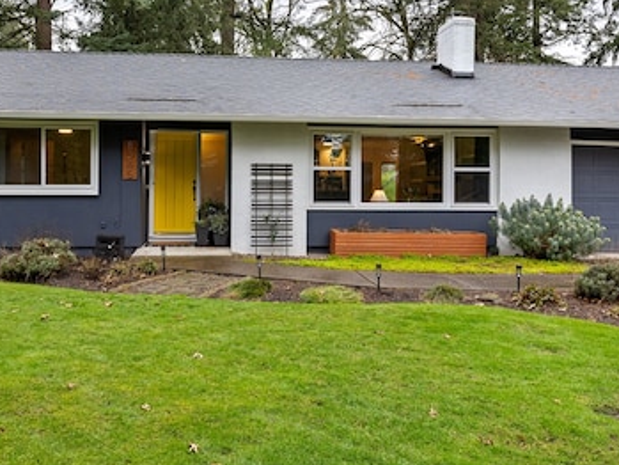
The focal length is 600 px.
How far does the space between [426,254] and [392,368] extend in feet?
19.5

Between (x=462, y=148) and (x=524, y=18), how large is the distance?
35.2 feet

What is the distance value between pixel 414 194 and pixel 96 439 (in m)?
8.25

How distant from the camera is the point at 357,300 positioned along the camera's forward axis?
21.7ft

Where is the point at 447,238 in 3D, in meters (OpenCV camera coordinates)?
(2.32, 0.08, 10.37)

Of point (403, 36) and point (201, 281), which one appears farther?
point (403, 36)

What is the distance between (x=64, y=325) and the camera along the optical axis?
536 centimetres

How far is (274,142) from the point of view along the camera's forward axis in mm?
10107

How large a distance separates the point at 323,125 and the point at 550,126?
156 inches

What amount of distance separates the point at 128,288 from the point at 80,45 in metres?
12.6

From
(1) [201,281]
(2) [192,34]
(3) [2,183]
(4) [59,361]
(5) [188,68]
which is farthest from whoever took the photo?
(2) [192,34]

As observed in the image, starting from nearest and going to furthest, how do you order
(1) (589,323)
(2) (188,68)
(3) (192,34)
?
(1) (589,323) < (2) (188,68) < (3) (192,34)

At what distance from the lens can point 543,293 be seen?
6.76m

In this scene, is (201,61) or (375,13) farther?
(375,13)

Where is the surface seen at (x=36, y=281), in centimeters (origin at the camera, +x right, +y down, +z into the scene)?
(-351, 62, 752)

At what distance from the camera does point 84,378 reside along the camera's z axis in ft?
13.6

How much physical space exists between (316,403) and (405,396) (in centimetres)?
59

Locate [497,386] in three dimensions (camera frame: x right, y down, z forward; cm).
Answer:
(126, 103, 425)

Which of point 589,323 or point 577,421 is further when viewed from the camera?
point 589,323

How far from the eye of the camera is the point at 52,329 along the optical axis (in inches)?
207

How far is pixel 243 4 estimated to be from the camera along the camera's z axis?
1904cm

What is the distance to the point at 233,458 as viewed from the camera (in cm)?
317

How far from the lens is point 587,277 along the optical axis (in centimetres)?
715
